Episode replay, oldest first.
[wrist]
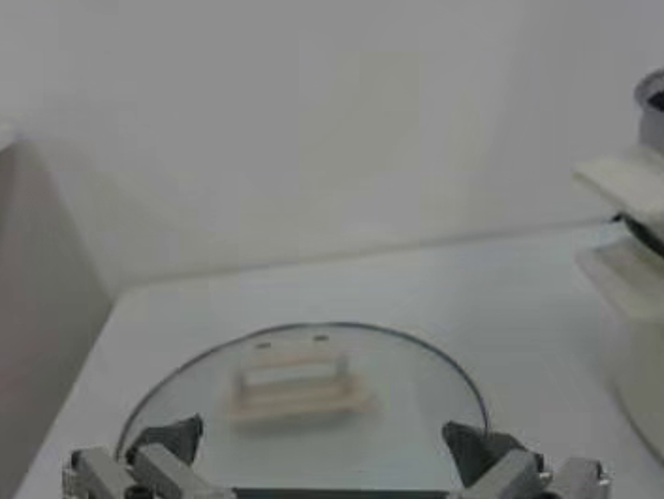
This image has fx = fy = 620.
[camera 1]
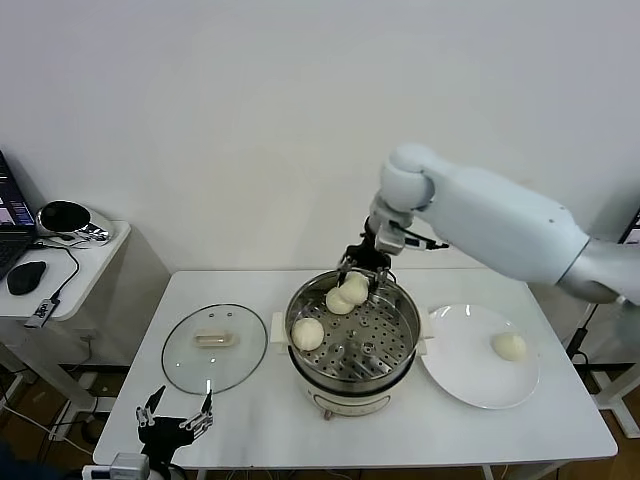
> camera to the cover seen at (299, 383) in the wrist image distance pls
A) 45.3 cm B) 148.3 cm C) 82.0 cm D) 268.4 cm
A)
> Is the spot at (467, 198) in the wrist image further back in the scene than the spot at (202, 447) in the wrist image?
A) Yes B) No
A)
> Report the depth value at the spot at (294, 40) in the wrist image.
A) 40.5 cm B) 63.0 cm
B)
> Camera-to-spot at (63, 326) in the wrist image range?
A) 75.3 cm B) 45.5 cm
A)
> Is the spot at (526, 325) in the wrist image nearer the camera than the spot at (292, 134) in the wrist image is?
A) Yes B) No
A)
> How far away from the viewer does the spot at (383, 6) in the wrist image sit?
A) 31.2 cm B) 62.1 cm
B)
